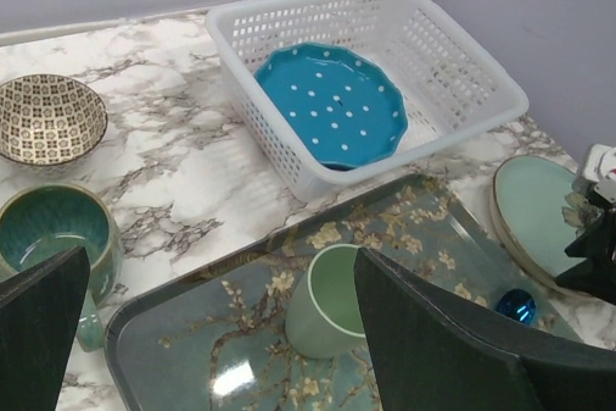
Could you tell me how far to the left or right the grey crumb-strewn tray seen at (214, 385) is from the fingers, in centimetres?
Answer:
Left: 1.6 cm.
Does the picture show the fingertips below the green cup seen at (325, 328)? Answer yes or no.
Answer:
No.
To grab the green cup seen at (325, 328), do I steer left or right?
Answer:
Right.
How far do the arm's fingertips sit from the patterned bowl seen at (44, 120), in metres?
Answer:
0.424 m.
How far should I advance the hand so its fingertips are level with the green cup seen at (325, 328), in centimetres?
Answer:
7.6 cm.
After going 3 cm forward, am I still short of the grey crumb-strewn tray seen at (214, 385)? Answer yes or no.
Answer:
Yes.
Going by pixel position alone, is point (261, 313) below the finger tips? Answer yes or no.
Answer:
Yes.
